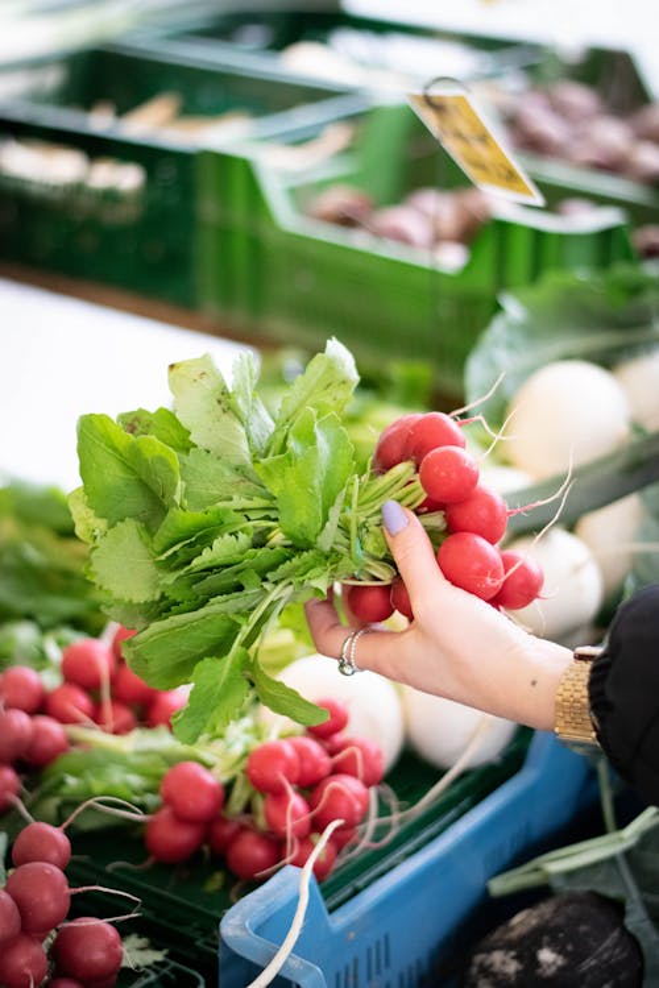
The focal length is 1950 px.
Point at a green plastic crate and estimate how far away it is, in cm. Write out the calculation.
Position in the image: (371, 270)
Endpoints: (204, 239), (628, 254)
Size in the image = √((628 − 204)² + (254 − 239)²) = 424 px
Physical size ≈ 39.1 cm
Distance = focal length × physical size / size in the image = 1950 × 39.1 / 424 = 179.8 cm
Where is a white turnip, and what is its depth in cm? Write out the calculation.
Position in the image: (356, 698)
Endpoints: (289, 664), (402, 731)
Size in the image = √((402 − 289)² + (731 − 664)²) = 131 px
Physical size ≈ 8.3 cm
Distance = focal length × physical size / size in the image = 1950 × 8.3 / 131 = 123.5 cm
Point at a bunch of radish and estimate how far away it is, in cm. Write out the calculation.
Position in the image: (272, 802)
Endpoints: (148, 845), (382, 763)
Size in the image = √((382 − 148)² + (845 − 763)²) = 248 px
Physical size ≈ 14.4 cm
Distance = focal length × physical size / size in the image = 1950 × 14.4 / 248 = 113.2 cm
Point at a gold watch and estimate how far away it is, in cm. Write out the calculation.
Position in the image: (576, 700)
Endpoints: (572, 743), (581, 646)
Size in the image = √((581 − 572)² + (743 − 646)²) = 97 px
Physical size ≈ 4.8 cm
Distance = focal length × physical size / size in the image = 1950 × 4.8 / 97 = 96.5 cm
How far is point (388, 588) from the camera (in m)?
1.045
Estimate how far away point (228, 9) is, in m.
2.486
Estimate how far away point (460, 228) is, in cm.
193.4
